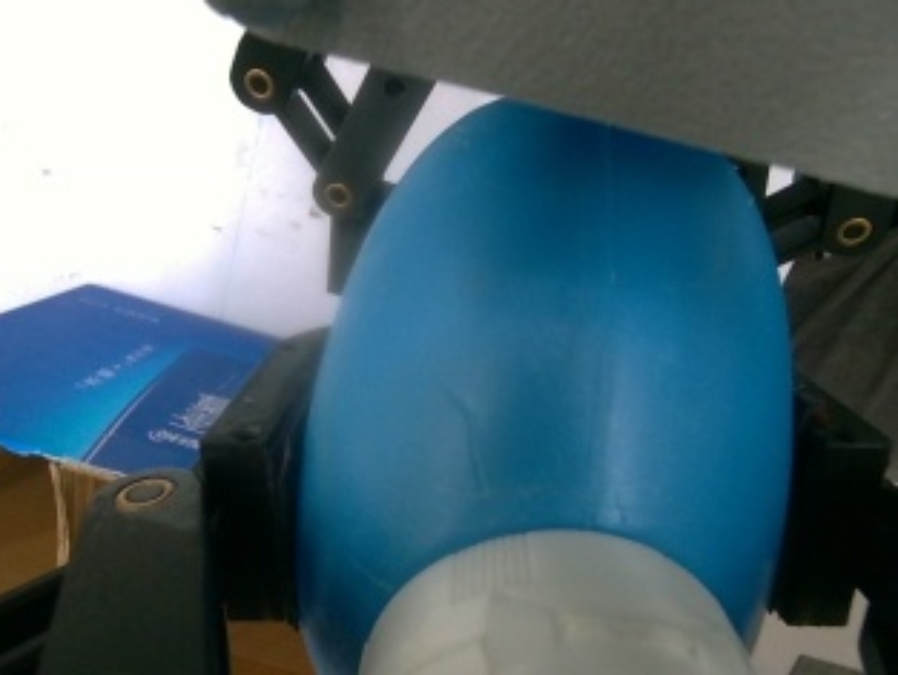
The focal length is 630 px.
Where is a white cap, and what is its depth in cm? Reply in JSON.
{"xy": [549, 601], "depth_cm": 5.3}
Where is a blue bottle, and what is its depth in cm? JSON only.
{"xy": [555, 389], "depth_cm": 6.7}
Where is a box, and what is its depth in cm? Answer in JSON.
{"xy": [64, 394], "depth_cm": 25.4}
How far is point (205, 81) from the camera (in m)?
0.333
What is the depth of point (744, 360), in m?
0.072
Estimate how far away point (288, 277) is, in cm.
36.5
